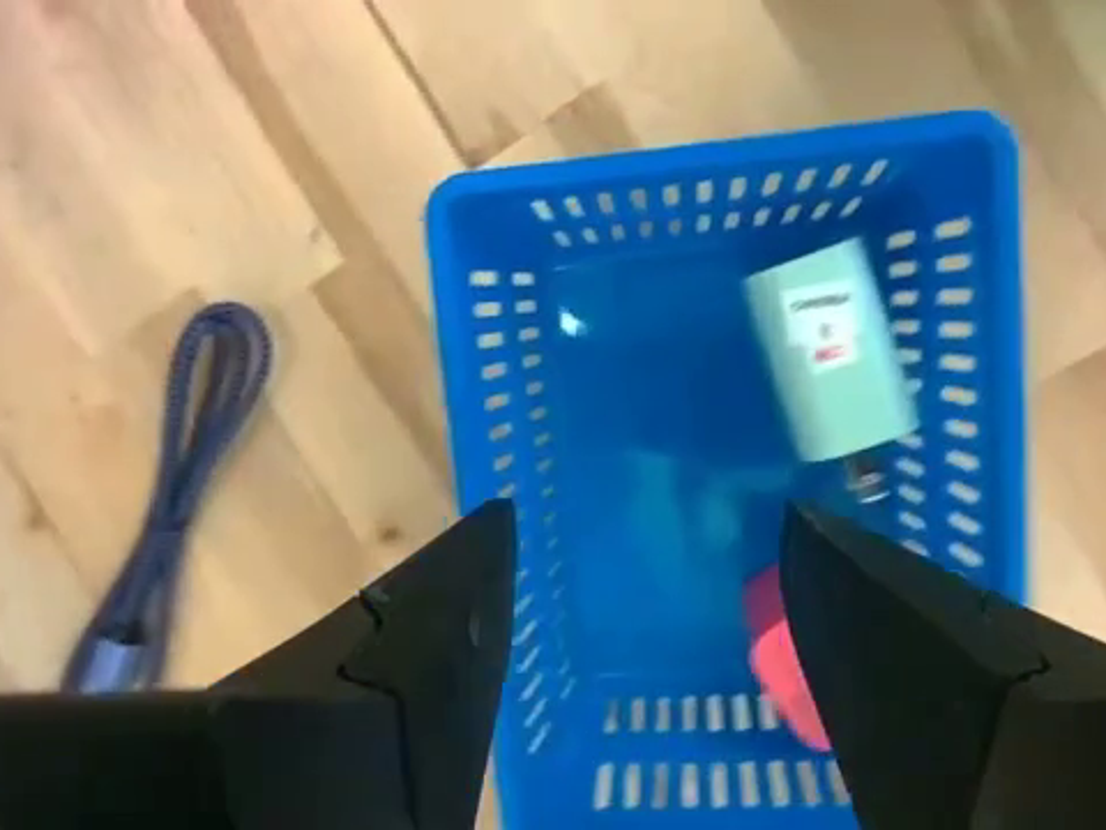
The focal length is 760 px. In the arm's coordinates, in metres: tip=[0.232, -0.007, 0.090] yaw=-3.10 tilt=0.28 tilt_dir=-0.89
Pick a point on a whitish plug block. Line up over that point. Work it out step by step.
Whitish plug block: pixel (830, 346)
Spot straight below the gripper: (689, 433)
Gap right in the image ≈ 0.030 m
Gap up in the image ≈ 0.026 m
Image right, in the arm's axes = (cos(yaw), sin(yaw)) = (cos(-3.10), sin(-3.10)) = (-0.999, -0.042)
Image up, in the arm's axes = (-sin(yaw), cos(yaw)) = (0.042, -0.999)
Move = gap right × image right + gap up × image up = 0.030 × (-0.999, -0.042) + 0.026 × (0.042, -0.999) = (-0.029, -0.027) m
New position = tip + move = (0.232, -0.007) + (-0.029, -0.027) = (0.203, -0.034) m
Length of the move = √((-0.029)² + (-0.027)²) = 0.040 m
Lined up to begin with (within 0.02 m)? 0.040 ≥ 0.02, so no
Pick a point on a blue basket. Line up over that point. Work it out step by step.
Blue basket: pixel (503, 275)
Spot straight below the gripper: (689, 433)
Gap right in the image ≈ -0.042 m
Gap up in the image ≈ 0.041 m
Image right, in the arm's axes = (cos(yaw), sin(yaw)) = (cos(-3.10), sin(-3.10)) = (-0.999, -0.042)
Image up, in the arm's axes = (-sin(yaw), cos(yaw)) = (0.042, -0.999)
Move = gap right × image right + gap up × image up = -0.042 × (-0.999, -0.042) + 0.041 × (0.042, -0.999) = (0.044, -0.039) m
New position = tip + move = (0.232, -0.007) + (0.044, -0.039) = (0.276, -0.046) m
Length of the move = √(0.044² + (-0.039)²) = 0.059 m
Lined up to begin with (within 0.02 m)? 0.059 ≥ 0.02, so no
